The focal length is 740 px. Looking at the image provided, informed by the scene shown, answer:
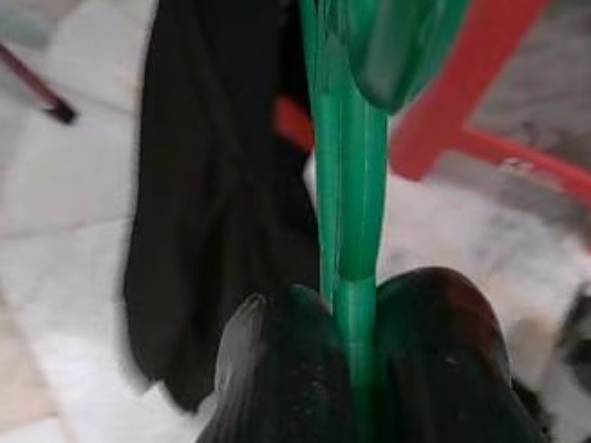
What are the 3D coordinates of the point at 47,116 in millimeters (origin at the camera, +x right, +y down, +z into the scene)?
(-318, -134, 952)

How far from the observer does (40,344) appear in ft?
2.780

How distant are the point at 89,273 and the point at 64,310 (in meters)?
0.052

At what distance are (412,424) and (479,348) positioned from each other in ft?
0.042

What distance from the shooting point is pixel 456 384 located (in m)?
0.066

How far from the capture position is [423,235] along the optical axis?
0.918 m

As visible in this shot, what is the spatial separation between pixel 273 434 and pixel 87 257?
86.3 cm

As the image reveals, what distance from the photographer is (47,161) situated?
93.0 cm

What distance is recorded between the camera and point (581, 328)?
1.668ft

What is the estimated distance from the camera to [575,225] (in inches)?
36.71

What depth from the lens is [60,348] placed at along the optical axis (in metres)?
0.846

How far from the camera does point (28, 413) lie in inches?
32.23

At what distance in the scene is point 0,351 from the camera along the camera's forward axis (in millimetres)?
843

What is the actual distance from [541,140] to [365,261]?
0.936 m

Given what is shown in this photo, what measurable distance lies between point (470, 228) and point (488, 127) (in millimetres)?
142

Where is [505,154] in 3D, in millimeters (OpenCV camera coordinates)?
(237, -74, 829)

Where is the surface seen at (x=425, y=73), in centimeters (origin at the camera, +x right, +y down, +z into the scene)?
(1.2, -1.3, 6.6)
